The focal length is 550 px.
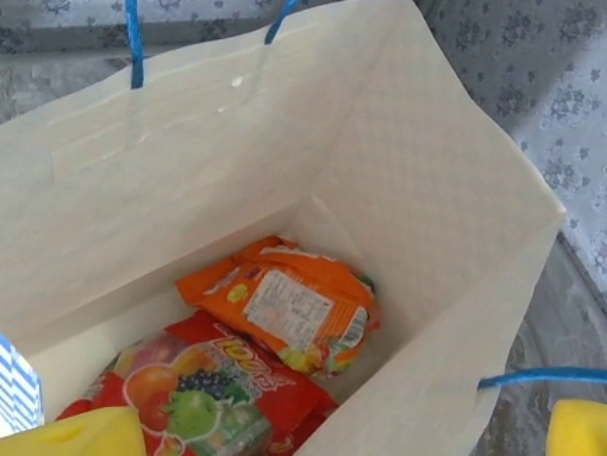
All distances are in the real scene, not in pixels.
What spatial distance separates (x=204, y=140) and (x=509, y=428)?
39.3 cm

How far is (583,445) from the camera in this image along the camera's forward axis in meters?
0.078

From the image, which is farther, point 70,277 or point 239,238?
point 239,238

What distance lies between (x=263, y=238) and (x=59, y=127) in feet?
0.941

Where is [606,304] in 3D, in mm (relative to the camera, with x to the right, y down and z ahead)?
(354, 89, 615)

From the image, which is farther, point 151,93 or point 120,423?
point 151,93

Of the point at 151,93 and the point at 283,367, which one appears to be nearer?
the point at 151,93

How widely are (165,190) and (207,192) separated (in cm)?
4.0

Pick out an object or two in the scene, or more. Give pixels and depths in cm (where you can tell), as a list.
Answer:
- blue handle (606, 378)
- orange packet (291, 300): 43.5 cm
- red packet (206, 410): 35.4 cm

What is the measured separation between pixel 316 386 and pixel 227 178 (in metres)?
0.163

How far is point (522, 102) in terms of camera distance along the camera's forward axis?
66.3 centimetres

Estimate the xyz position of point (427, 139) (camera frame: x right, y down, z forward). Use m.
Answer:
(0.076, -0.055, 0.332)

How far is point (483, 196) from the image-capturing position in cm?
30.7

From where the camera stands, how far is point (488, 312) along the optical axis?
10.07 inches

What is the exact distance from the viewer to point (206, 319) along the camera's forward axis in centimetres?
43.2

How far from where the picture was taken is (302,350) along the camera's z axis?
42.1 cm

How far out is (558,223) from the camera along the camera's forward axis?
25.6 centimetres

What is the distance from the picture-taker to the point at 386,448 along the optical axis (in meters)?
0.247
